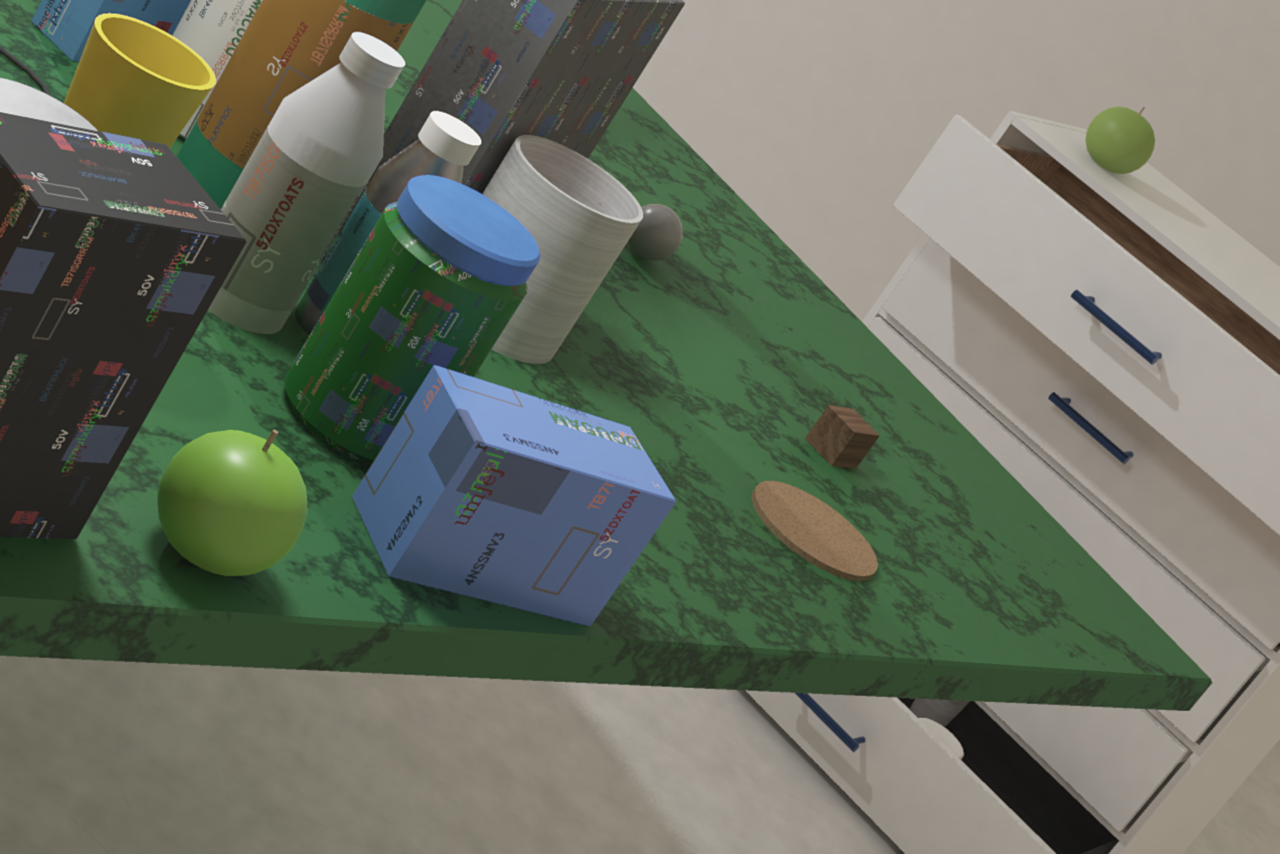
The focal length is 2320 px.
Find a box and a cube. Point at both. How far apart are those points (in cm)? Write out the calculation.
Box: pixel (511, 498), depth ~ 106.2 cm
Cube: pixel (842, 437), depth ~ 150.0 cm
Gap across the image ~ 19.2 cm
Depth gap = 150.0 - 106.2 = 43.8 cm
Straight-line distance = sqrt(gap across the image**2 + depth gap**2) = sqrt(19.2**2 + 43.8**2) = 47.8 cm
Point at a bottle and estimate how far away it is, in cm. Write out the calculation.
Pixel: (305, 184)
Edge pixels: (222, 319), (382, 42)
Apparent size = sqrt((382 - 222)**2 + (319 - 42)**2) = 320 px
Physical size ~ 16.4 cm
Distance from the camera = focal length * physical size / apparent size = 2320 * 16.4 / 320 = 118.9 cm
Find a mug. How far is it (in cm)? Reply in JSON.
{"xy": [560, 238], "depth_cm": 132.2}
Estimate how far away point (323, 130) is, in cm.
114.8
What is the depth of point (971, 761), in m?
2.955
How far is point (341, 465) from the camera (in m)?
1.128
